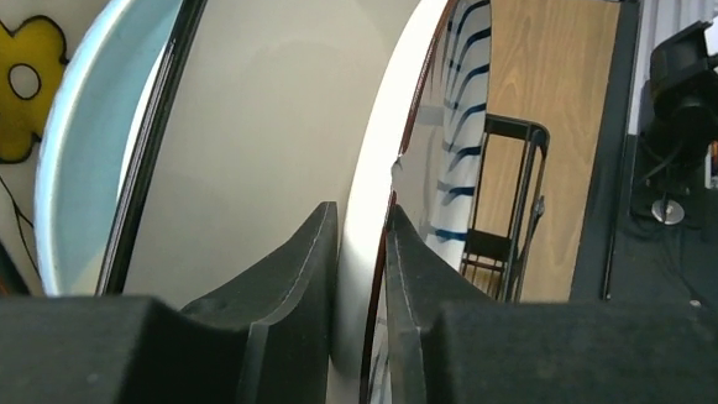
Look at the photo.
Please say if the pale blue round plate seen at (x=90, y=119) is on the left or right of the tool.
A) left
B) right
A)
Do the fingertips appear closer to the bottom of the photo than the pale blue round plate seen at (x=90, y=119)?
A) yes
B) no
A)
